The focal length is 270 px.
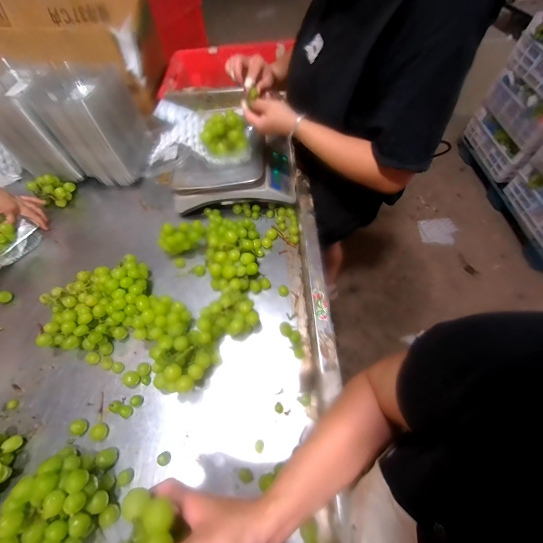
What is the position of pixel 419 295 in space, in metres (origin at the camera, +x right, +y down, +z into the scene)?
(0.803, 0.128, 1.445)

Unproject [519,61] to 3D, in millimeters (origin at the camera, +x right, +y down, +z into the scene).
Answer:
(1312, -1109, 1411)

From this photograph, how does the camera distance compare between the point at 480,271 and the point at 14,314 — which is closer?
the point at 14,314

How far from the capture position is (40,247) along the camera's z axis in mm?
746

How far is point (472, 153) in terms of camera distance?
181.5 cm

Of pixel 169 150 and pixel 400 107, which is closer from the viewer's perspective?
pixel 400 107

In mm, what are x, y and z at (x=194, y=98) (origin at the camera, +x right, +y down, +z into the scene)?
(-276, -617, 955)

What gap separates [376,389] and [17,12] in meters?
1.75

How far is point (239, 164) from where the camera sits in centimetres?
69.2

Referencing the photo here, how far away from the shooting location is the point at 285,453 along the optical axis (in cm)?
48.0

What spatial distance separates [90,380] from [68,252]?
1.313ft

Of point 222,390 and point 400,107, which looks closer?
point 400,107

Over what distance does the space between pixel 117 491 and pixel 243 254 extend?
47.7cm

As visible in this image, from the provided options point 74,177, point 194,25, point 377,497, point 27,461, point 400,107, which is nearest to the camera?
point 377,497

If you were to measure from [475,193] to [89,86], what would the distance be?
6.766 ft

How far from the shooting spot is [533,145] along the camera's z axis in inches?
57.77

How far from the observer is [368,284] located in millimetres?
1478

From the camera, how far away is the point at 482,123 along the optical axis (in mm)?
1731

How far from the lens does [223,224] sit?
0.65 m

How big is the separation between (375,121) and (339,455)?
50.2 centimetres

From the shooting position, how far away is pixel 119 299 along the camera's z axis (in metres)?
0.56

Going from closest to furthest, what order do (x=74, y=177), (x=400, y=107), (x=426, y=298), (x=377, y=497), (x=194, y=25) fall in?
1. (x=377, y=497)
2. (x=400, y=107)
3. (x=74, y=177)
4. (x=426, y=298)
5. (x=194, y=25)

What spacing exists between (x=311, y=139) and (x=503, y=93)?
1.78 m
